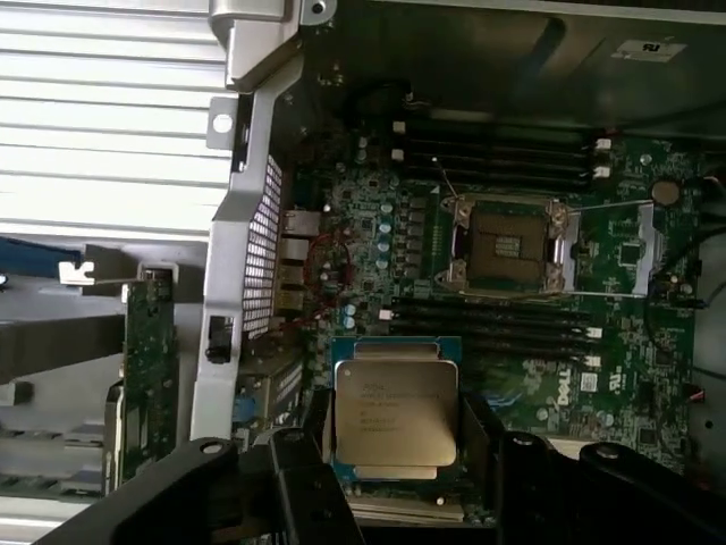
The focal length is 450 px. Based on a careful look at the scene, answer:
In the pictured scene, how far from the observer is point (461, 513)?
1.039 feet

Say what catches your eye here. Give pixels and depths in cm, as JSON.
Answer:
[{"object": "cpu", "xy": [394, 409], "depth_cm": 13.8}, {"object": "motherboard", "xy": [517, 298], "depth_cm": 33.4}]

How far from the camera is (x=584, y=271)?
0.336m

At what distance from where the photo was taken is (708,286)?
329 millimetres

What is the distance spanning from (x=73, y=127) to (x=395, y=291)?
29.7 centimetres

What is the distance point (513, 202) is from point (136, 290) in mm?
271

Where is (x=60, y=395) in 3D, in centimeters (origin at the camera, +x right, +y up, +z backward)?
(-23.7, -9.3, -34.7)

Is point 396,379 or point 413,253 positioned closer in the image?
point 396,379

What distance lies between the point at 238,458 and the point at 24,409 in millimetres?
350

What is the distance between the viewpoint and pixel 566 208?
0.336 meters

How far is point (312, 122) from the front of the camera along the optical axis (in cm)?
27.7

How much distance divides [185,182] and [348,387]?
284 millimetres

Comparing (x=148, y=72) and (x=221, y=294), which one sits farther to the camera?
(x=148, y=72)

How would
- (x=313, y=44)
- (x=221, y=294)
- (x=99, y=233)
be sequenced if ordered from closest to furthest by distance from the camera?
(x=221, y=294), (x=313, y=44), (x=99, y=233)

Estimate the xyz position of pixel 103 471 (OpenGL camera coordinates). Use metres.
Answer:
(-0.162, -0.121, -0.276)

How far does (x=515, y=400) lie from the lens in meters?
0.334

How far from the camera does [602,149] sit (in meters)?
0.322

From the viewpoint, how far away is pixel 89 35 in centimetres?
36.7
